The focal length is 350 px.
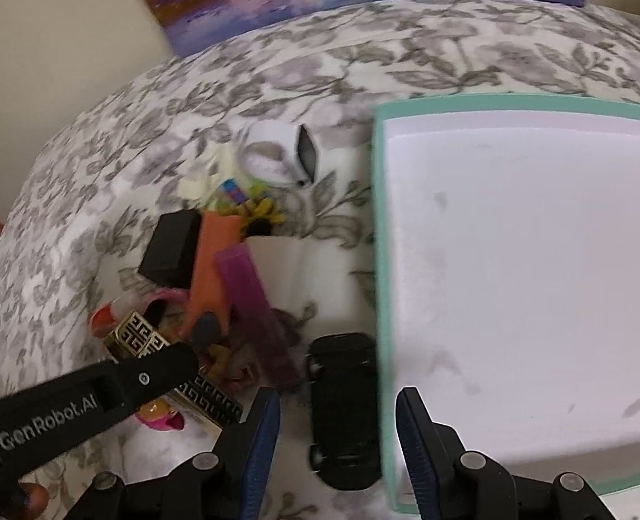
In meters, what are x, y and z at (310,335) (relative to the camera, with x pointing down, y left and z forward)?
(0.042, 0.006, 0.189)

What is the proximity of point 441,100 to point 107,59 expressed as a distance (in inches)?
24.47

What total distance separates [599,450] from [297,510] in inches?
6.48

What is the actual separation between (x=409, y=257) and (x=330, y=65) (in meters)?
0.215

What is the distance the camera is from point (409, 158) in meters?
0.215

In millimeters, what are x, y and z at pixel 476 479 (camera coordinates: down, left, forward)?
(48, -35, 59)

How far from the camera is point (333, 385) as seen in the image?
14.7cm

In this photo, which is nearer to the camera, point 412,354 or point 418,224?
point 412,354

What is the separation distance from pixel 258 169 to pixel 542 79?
246mm

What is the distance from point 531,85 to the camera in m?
0.216

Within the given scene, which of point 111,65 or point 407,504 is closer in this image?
point 407,504

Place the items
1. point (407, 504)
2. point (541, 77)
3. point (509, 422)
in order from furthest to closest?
1. point (541, 77)
2. point (509, 422)
3. point (407, 504)

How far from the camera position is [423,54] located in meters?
0.265

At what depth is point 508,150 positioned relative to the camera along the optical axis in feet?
0.640

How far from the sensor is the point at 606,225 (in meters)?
0.153

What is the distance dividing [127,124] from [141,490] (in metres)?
0.489

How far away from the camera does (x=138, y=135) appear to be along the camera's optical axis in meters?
0.374

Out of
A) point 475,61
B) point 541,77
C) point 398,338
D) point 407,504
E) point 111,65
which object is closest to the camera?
point 407,504

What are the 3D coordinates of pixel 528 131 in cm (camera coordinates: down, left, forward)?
(-9.5, -14.2, 19.6)

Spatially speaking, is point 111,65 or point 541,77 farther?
point 111,65

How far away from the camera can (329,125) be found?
254 millimetres

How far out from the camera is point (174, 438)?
188 mm

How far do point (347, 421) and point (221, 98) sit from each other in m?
0.312
